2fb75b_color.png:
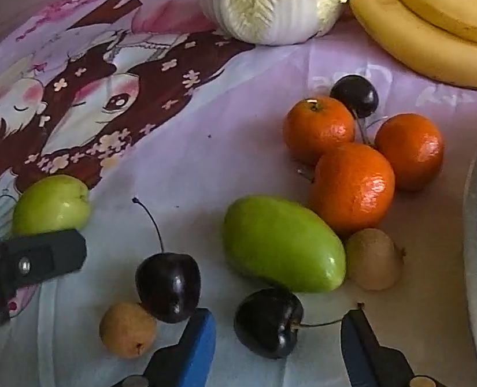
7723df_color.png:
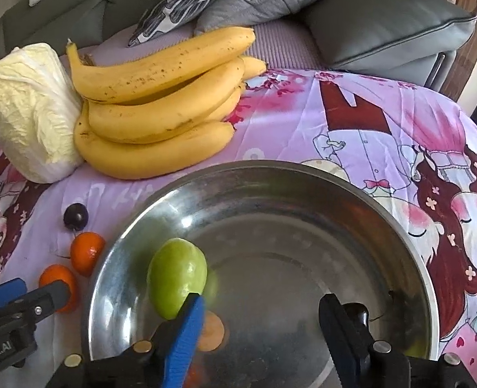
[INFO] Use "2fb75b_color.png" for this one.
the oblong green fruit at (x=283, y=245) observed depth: 13.3cm
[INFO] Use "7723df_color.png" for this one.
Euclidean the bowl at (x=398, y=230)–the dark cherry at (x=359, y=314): 6.4cm
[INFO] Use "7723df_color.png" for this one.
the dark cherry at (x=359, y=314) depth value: 12.8cm
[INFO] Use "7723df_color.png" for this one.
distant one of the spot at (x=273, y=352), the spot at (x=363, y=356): the spot at (x=273, y=352)
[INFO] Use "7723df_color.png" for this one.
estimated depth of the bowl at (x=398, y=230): 14.6cm
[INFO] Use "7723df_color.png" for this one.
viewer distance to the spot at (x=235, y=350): 14.2cm
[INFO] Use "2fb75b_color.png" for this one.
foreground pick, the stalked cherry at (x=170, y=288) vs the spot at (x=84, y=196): the stalked cherry at (x=170, y=288)
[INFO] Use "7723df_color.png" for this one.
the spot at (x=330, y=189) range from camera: 17.4cm
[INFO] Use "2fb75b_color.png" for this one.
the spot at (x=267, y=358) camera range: 13.1cm
